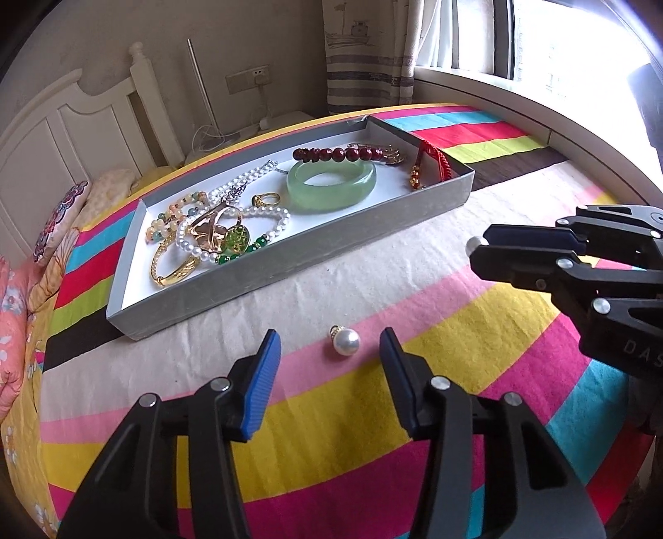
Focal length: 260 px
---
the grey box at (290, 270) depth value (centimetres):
16
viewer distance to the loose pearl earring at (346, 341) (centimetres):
12
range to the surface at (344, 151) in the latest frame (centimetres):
20
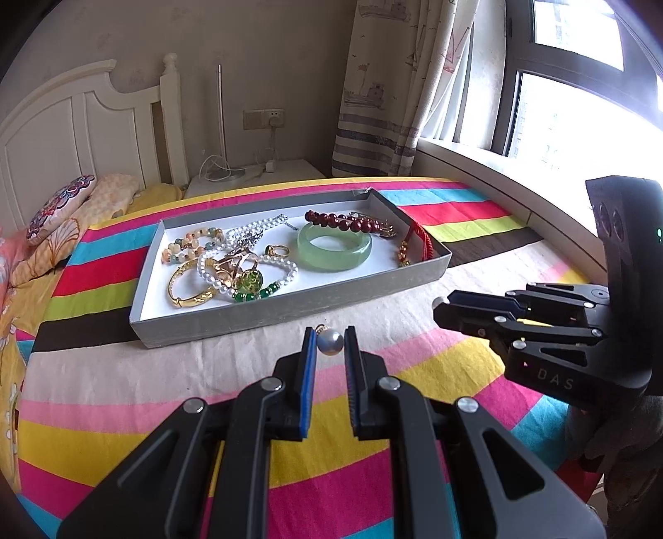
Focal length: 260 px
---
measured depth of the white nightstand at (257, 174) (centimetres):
91
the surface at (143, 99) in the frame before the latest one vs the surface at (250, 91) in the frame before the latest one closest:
surface at (143, 99) in the frame before the latest one
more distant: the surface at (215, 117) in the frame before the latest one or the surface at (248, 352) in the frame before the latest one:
surface at (215, 117) in the frame before the latest one
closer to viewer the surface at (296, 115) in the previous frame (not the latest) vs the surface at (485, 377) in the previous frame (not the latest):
surface at (485, 377) in the previous frame (not the latest)
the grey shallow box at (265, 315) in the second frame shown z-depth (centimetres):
19
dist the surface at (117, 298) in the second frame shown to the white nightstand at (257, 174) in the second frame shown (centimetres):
82
